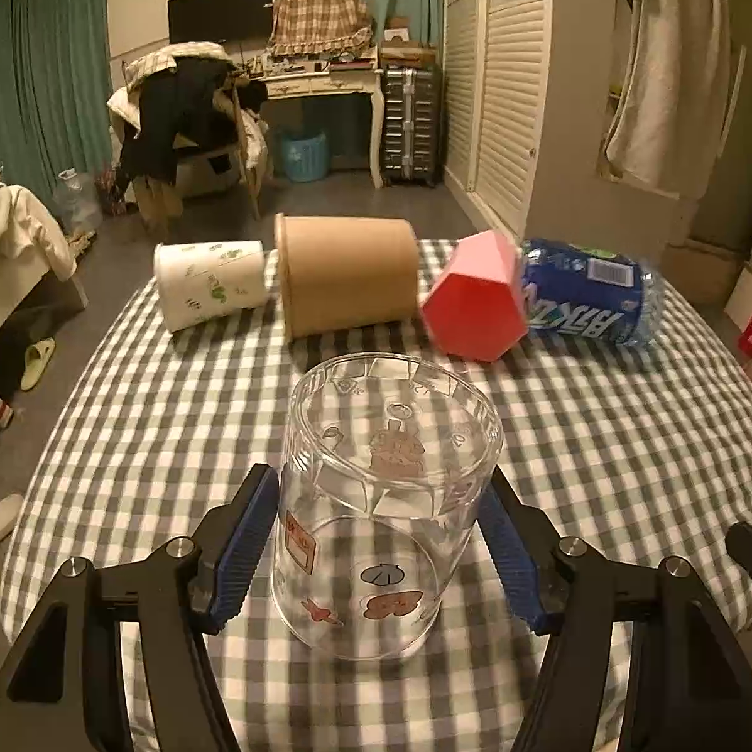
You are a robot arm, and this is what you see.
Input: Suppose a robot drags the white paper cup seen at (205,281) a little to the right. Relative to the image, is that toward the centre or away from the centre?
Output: Toward the centre
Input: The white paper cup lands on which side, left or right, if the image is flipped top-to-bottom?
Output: Left
